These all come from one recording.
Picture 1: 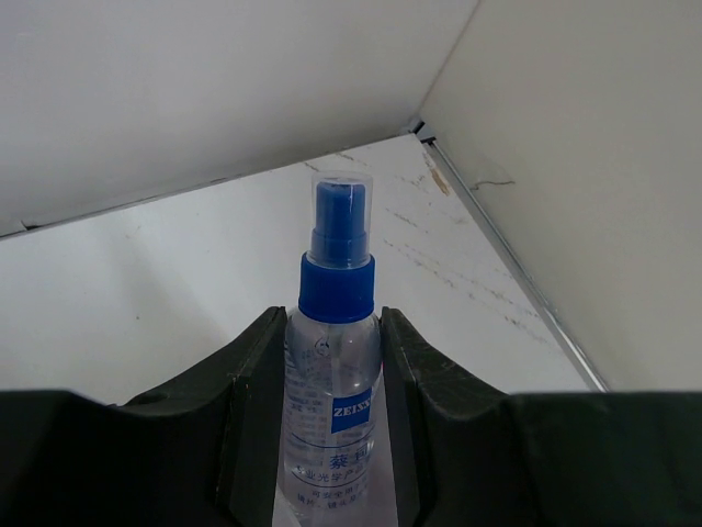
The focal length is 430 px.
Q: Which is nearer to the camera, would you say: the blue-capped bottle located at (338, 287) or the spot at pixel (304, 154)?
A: the blue-capped bottle located at (338, 287)
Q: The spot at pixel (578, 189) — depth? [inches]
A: around 13.8 in
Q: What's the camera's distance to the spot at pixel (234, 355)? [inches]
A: around 3.9 in
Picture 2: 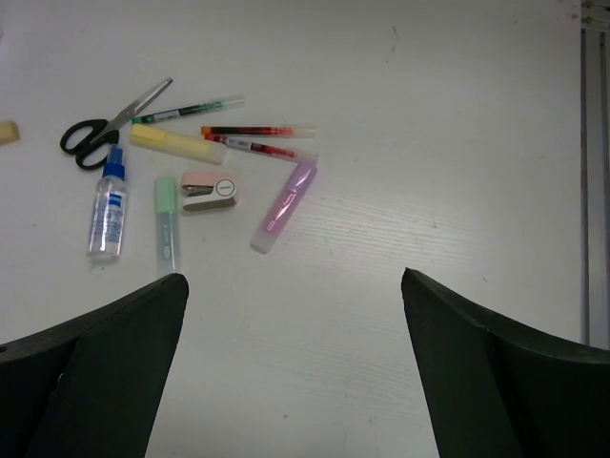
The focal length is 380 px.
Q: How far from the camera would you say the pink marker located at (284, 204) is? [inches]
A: around 17.3 in
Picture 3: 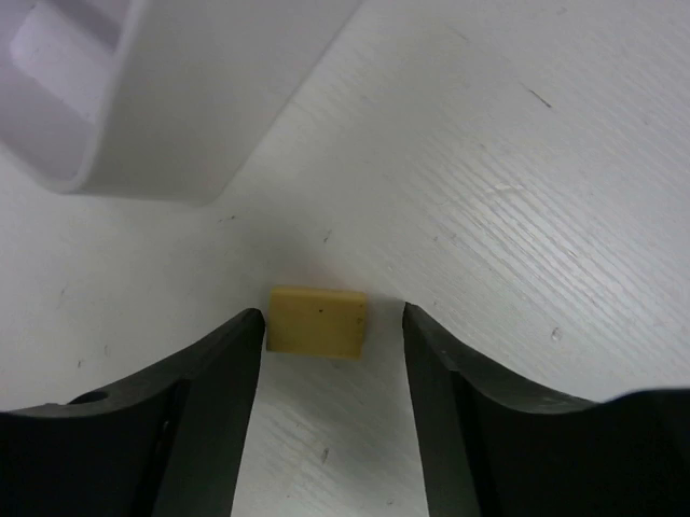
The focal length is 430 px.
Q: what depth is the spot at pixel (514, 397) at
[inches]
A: around 2.7 in
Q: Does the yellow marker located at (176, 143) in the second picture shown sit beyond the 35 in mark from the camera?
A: no
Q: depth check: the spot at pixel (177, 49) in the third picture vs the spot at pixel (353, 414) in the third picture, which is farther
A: the spot at pixel (353, 414) in the third picture
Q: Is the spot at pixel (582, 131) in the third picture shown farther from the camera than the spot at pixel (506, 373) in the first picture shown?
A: no
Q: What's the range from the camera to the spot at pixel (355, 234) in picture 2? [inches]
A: around 17.4 in
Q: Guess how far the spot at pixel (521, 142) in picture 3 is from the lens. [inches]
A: around 5.7 in
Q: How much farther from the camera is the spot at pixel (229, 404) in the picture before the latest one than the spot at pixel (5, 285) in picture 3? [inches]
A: 9.1 in
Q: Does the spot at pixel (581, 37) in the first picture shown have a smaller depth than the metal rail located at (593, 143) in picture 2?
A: yes
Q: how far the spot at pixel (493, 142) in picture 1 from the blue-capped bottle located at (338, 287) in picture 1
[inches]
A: around 13.2 in
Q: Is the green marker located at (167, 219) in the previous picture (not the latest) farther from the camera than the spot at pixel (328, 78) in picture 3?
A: yes
